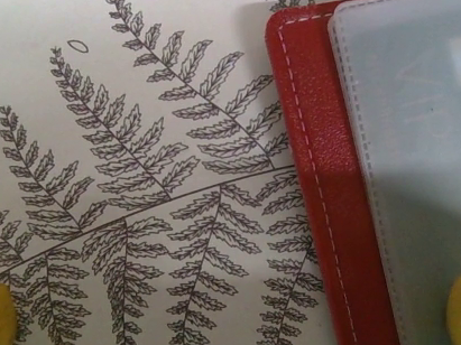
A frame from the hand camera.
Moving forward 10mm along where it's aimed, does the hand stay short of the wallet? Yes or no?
Yes.
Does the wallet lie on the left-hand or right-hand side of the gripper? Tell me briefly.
Right, judging by the image.
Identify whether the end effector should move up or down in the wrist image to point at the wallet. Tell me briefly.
Move the hand up.
